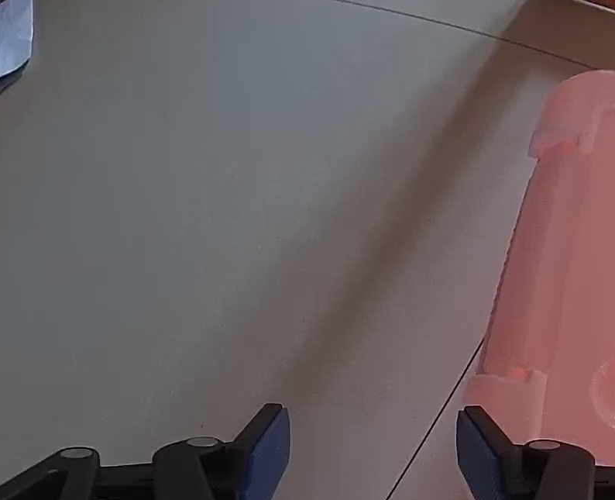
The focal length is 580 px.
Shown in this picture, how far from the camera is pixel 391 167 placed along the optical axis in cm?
44.2

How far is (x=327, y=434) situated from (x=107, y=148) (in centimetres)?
37.8

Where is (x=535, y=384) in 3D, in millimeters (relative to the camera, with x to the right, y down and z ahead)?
(72, 43, 170)

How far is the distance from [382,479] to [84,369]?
0.864 ft

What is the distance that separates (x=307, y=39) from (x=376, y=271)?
27.0cm

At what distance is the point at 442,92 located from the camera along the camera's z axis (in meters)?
0.46

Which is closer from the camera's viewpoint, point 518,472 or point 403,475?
point 518,472

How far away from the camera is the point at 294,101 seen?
0.51 m

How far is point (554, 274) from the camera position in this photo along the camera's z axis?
0.19m

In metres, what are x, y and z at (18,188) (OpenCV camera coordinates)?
(-0.330, -0.072, 0.596)

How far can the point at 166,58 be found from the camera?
0.61 m

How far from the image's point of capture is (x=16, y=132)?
653mm

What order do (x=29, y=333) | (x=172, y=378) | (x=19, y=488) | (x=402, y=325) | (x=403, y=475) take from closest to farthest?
(x=19, y=488) < (x=403, y=475) < (x=402, y=325) < (x=172, y=378) < (x=29, y=333)

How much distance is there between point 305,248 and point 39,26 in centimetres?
64.5

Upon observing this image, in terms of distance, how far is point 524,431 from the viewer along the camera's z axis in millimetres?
163

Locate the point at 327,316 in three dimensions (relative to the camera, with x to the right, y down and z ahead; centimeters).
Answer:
(1.4, 4.6, 40.1)

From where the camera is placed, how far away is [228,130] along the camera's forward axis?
51.9cm

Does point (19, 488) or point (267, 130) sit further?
point (267, 130)

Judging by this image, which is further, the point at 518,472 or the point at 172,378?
the point at 172,378

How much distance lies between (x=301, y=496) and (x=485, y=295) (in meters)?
0.18

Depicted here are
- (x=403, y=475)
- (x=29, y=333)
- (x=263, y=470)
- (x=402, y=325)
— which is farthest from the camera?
(x=29, y=333)

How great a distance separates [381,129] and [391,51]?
0.09m

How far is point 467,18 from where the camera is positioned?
49.5 cm
